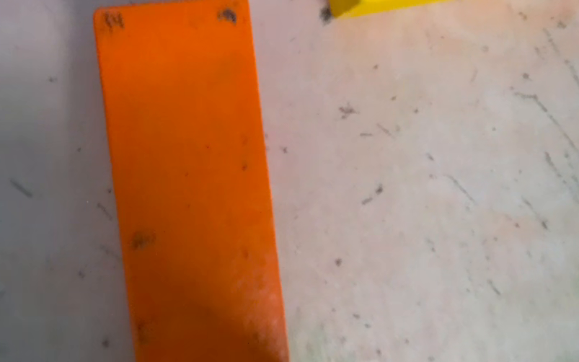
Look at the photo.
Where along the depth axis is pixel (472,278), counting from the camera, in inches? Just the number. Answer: 4.8
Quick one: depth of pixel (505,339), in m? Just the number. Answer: 0.127
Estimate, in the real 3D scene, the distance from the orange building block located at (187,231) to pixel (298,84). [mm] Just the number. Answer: 39
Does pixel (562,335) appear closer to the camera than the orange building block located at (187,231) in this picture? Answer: no
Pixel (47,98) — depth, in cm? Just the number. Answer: 8.7
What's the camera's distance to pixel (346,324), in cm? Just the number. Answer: 11.3
